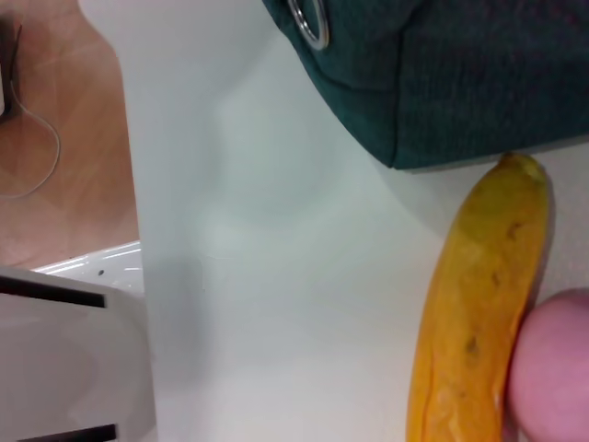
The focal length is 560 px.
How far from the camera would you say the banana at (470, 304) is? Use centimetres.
21.7 centimetres
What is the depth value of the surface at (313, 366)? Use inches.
10.0 inches
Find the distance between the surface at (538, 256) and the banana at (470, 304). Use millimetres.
37 millimetres
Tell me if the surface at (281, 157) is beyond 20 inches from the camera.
No
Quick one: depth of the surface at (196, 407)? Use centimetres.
26.2 centimetres
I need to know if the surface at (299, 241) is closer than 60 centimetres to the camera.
Yes
